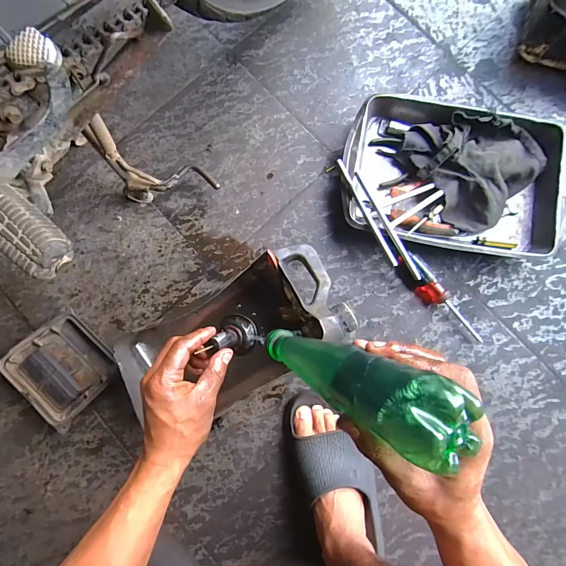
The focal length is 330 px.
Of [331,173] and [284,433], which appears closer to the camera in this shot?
[284,433]

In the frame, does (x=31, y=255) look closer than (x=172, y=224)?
Yes

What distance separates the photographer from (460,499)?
222 millimetres

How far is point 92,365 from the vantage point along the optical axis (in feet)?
1.751

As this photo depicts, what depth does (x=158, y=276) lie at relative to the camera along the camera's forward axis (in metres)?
0.563

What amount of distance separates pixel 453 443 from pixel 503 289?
45.8 centimetres

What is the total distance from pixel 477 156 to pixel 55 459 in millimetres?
836

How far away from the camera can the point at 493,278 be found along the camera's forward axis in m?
0.544

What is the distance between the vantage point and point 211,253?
22.32 inches

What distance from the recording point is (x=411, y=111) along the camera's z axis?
1.857 feet

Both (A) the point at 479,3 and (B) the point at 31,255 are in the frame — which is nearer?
(B) the point at 31,255

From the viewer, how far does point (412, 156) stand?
1.818 feet

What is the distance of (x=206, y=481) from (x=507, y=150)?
28.88 inches

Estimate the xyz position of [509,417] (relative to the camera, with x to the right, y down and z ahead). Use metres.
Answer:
(0.358, 0.212, 0.515)

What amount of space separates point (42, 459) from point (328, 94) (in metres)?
0.792

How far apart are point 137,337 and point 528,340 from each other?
631 millimetres

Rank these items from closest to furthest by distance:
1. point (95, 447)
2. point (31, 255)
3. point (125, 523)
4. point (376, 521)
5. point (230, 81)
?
point (31, 255)
point (125, 523)
point (376, 521)
point (95, 447)
point (230, 81)

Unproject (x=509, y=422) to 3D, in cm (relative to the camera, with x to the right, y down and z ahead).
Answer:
(35.6, 21.9, 51.4)

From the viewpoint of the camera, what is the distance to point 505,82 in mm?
600

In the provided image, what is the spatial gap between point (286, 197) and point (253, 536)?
1.810 feet

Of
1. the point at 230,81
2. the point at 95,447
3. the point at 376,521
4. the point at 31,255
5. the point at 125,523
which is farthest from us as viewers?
the point at 230,81

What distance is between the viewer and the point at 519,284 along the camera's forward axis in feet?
1.774

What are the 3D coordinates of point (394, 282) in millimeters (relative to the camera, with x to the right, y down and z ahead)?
(189, 0, 551)
